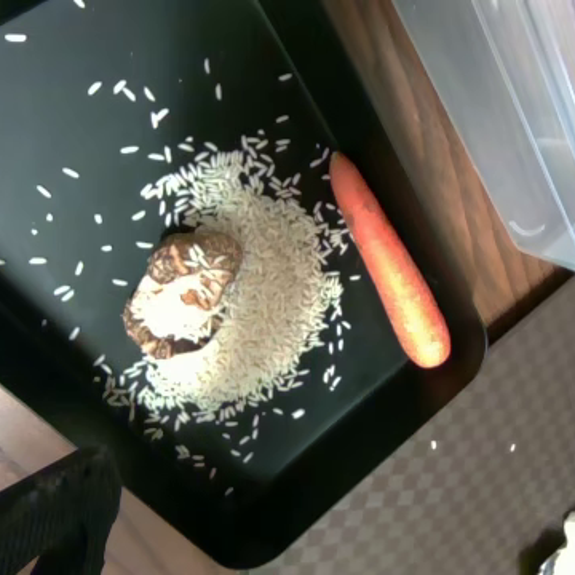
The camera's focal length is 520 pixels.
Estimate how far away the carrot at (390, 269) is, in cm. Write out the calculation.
Actual size ≈ 13.3 cm
Edge pixels: (333, 154), (438, 364)
Size in the image = √((438 - 333)² + (364 - 154)²) = 235 px
Depth = focal length × actual size / size in the image = 520 × 13.3 / 235 = 29.4 cm
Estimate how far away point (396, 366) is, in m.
0.330
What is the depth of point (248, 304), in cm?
26.2
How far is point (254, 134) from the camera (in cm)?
24.9
